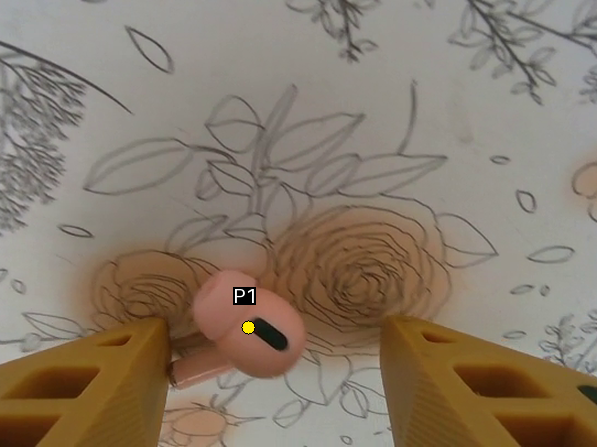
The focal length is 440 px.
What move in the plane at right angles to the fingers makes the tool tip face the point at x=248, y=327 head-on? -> 0.5 centimeters to the left, then 1.3 centimeters up
